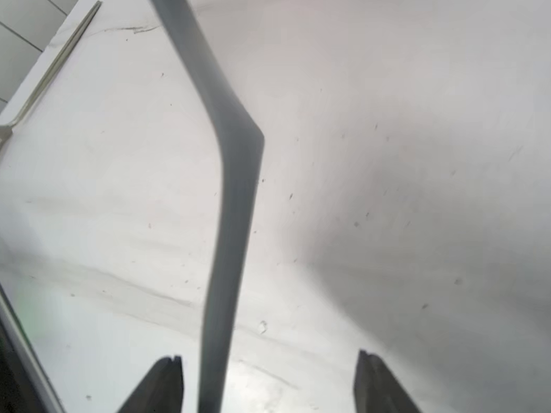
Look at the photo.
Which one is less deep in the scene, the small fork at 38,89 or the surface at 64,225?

surface at 64,225

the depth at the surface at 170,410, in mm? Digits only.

89

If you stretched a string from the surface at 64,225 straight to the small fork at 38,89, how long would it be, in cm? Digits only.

18.0

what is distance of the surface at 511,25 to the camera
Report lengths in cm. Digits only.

20.6

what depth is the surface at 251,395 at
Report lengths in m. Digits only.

0.213

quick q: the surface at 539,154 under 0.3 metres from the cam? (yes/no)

yes

